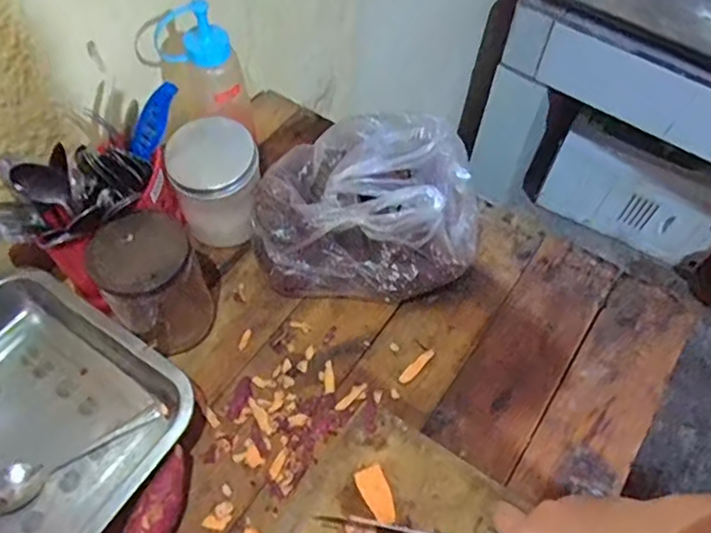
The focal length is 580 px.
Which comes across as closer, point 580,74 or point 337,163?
point 337,163

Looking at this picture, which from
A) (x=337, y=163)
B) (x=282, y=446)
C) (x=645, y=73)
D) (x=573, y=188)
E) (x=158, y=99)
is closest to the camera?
(x=158, y=99)

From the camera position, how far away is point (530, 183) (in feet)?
5.181

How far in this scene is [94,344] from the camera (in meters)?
0.564

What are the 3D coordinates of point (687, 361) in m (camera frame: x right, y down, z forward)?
(0.789, 0.226, 1.390)

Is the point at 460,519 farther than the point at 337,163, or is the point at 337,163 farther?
the point at 337,163

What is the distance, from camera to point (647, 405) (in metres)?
0.557

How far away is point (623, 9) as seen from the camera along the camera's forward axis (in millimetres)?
1195

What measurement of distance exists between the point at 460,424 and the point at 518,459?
5.9cm

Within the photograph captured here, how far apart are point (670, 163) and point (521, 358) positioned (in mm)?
1017

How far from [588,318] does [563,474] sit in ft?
0.539

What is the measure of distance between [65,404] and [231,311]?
171mm

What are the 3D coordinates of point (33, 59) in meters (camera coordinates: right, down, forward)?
(-0.275, -0.177, 0.500)

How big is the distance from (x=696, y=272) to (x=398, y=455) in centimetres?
132.4

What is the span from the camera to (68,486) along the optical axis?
497 mm

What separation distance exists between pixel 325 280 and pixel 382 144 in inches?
6.37

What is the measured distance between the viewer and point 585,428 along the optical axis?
0.542 m

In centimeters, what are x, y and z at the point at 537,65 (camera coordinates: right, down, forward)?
(38.6, -42.6, 123.9)

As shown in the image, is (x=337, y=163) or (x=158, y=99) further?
(x=337, y=163)

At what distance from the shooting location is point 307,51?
31.82 inches

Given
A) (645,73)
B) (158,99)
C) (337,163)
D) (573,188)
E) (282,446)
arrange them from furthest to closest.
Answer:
1. (573,188)
2. (645,73)
3. (337,163)
4. (282,446)
5. (158,99)

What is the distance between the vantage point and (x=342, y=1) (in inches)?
31.70

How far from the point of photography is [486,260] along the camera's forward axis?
634 millimetres
